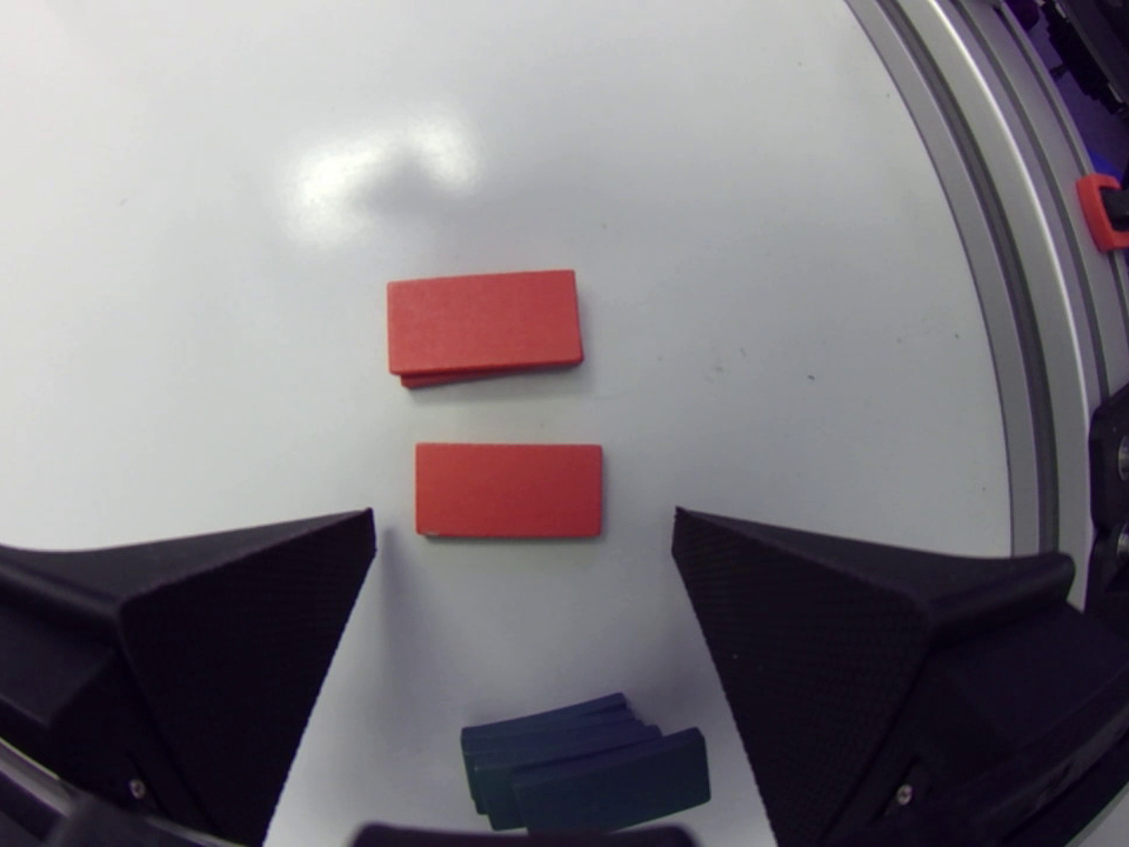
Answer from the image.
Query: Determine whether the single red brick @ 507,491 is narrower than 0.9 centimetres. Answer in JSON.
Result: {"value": false}
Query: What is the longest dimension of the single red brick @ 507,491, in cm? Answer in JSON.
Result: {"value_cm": 4.2}
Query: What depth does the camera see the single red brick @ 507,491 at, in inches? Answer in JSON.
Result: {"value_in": 4.6}
